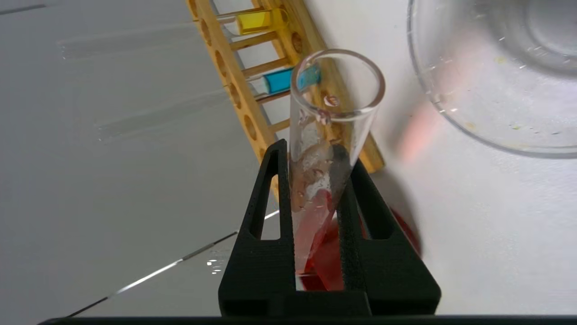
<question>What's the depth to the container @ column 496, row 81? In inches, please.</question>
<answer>5.3 in.</answer>
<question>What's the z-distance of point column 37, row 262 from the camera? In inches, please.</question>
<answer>14.1 in.</answer>
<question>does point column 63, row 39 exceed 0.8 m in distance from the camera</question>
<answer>No.</answer>
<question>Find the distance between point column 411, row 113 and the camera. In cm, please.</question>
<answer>19.4 cm.</answer>
